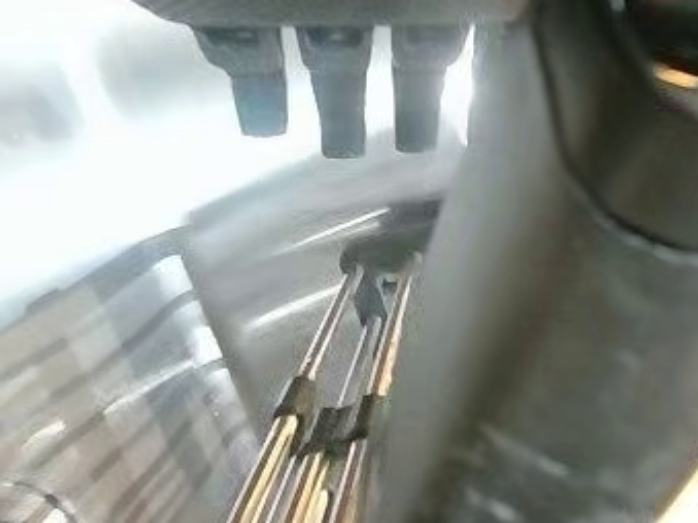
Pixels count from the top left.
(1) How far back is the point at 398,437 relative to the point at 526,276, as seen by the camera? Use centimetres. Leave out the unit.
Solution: 2.3
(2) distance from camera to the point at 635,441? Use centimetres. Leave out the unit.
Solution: 5.3
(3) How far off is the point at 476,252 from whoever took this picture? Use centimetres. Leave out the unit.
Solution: 5.6
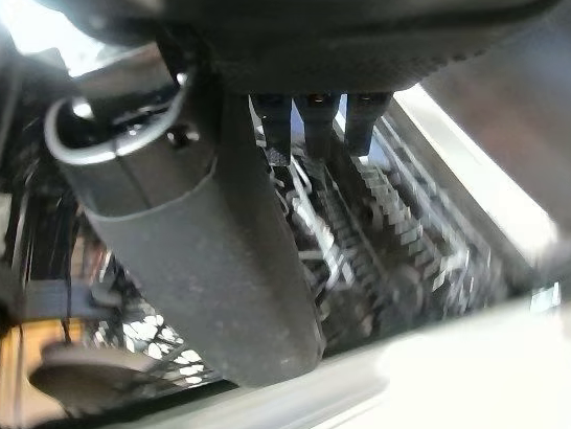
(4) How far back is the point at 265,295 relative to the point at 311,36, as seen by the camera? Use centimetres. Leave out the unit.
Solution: 2.0
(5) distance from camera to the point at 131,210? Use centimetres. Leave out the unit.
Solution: 5.2
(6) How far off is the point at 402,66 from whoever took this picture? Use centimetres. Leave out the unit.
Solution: 6.1
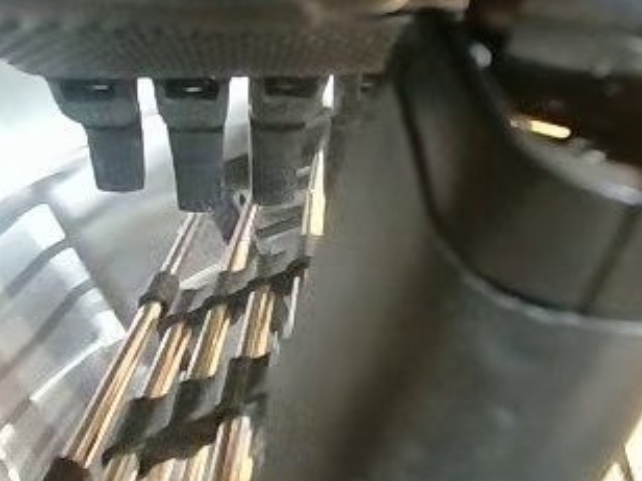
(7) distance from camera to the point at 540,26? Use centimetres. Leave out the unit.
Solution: 5.4
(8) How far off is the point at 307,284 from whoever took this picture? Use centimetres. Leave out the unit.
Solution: 6.3
